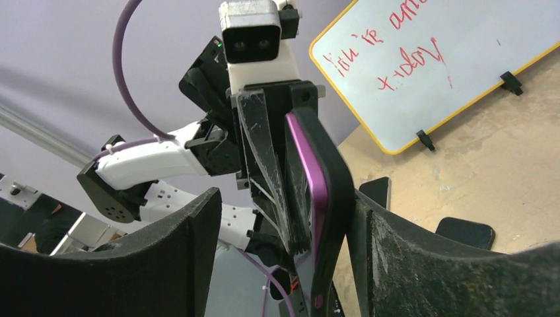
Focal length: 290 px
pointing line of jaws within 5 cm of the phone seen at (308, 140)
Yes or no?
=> Yes.
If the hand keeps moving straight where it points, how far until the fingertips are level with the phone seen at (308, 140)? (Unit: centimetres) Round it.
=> The phone seen at (308, 140): 1 cm.
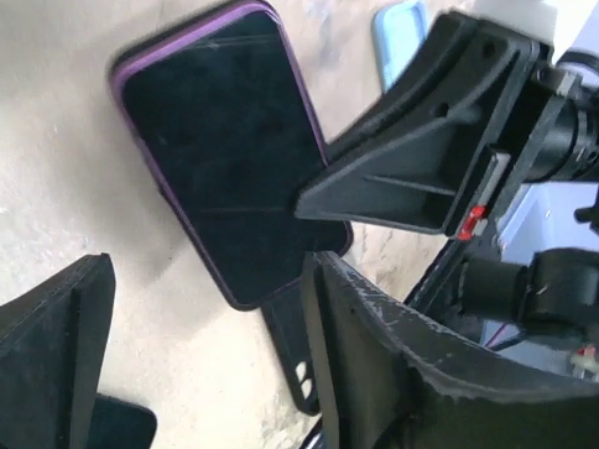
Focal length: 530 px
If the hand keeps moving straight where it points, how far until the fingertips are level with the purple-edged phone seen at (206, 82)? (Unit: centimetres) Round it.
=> The purple-edged phone seen at (206, 82): 8 cm.
